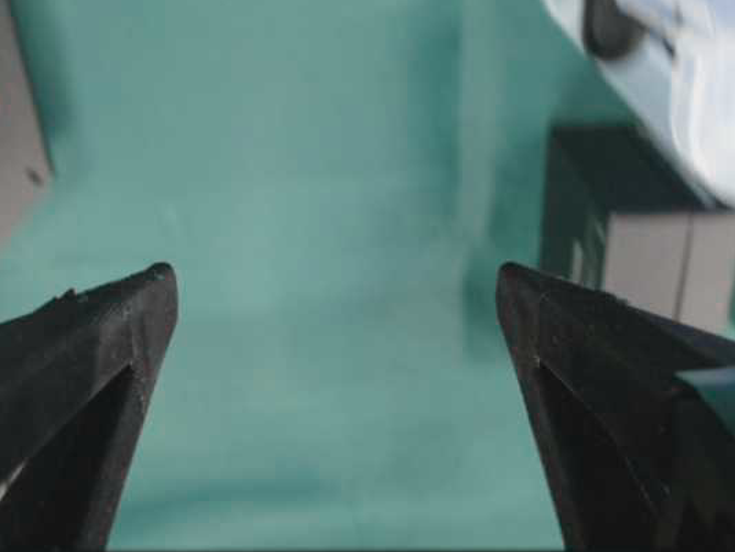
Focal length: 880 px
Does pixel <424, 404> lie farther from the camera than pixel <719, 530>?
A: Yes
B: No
A
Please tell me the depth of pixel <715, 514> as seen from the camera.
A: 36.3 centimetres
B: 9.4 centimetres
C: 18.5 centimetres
B
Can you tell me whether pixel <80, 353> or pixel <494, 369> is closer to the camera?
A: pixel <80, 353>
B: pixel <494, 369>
A
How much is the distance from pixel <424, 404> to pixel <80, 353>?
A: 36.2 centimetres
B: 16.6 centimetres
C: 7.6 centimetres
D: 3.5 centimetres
A
